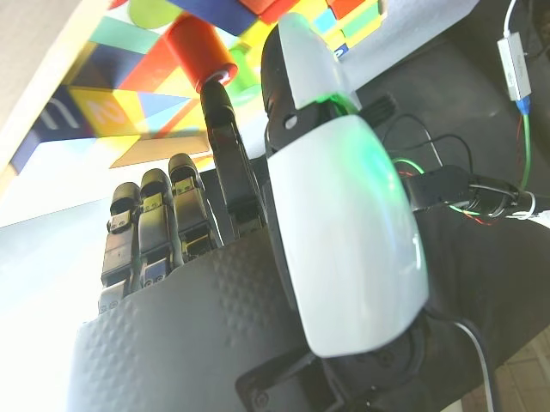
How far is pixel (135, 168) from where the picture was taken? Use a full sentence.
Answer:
Along the camera's viewing axis, pixel (135, 168) is 21.3 centimeters out.
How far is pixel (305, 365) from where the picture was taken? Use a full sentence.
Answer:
Along the camera's viewing axis, pixel (305, 365) is 6.4 centimeters out.
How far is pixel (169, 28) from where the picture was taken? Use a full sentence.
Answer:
Along the camera's viewing axis, pixel (169, 28) is 13.1 centimeters out.
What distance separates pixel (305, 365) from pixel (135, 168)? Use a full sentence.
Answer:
The 3D distance between pixel (305, 365) and pixel (135, 168) comes to 20.4 centimeters.
